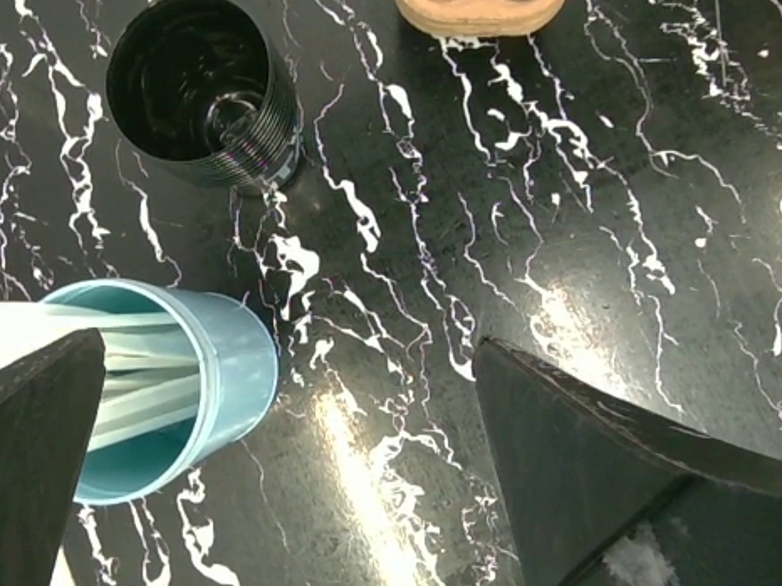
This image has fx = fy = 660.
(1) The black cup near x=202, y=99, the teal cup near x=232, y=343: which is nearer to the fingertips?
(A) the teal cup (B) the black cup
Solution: (A)
